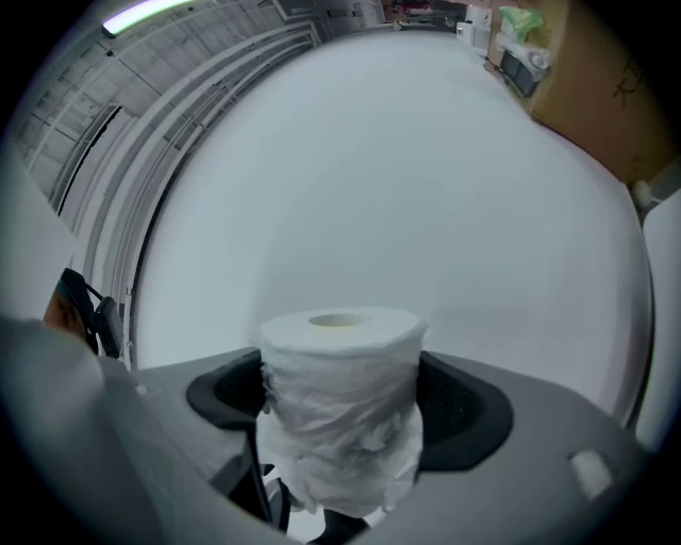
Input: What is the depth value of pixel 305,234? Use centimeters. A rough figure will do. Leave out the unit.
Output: 30
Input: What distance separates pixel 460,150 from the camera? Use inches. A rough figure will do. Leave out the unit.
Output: 9
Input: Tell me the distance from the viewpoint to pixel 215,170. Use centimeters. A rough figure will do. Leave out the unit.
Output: 53
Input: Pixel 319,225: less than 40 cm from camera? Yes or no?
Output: Yes.
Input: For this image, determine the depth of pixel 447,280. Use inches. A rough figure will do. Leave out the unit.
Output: 8
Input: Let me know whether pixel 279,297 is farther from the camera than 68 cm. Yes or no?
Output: No.
